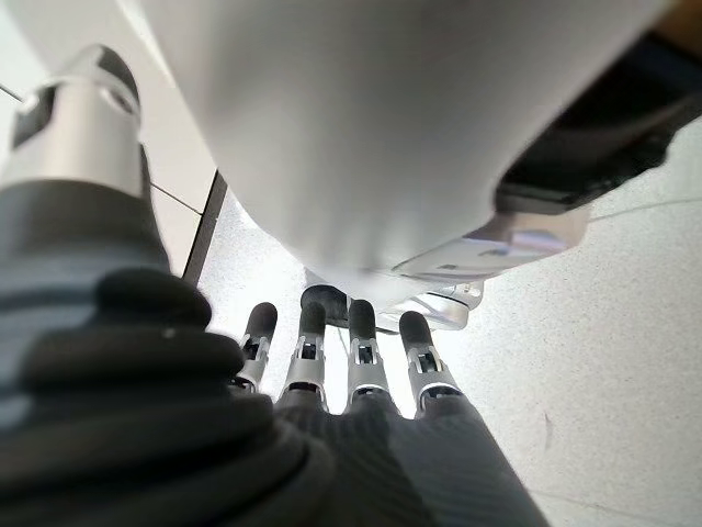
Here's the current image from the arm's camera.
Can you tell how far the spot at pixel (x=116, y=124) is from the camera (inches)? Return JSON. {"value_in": 2.8}
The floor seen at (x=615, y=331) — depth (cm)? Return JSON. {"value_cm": 56.0}
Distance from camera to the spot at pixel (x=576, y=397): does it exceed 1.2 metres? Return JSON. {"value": false}
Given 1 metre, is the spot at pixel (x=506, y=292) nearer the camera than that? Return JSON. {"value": true}
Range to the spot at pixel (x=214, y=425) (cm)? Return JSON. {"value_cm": 5.3}
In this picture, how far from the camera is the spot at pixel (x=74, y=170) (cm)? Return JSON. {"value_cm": 6.2}
